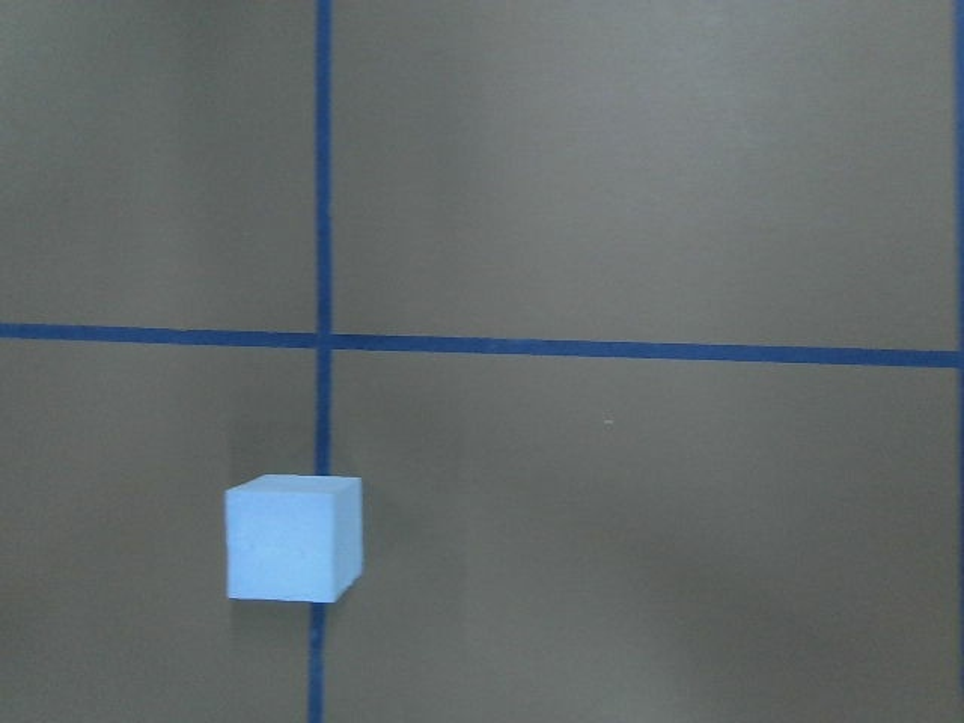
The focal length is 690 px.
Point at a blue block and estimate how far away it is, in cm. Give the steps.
Position in the image: (292, 526)
Endpoints: (226, 538), (360, 538)
Apparent span = 360 - 226 = 134 px
Actual span ~ 7.1 cm
Distance = focal length * actual span / apparent span = 690 * 7.1 / 134 = 36.6 cm
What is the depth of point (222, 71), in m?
0.41
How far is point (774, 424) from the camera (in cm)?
38.2
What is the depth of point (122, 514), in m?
0.41
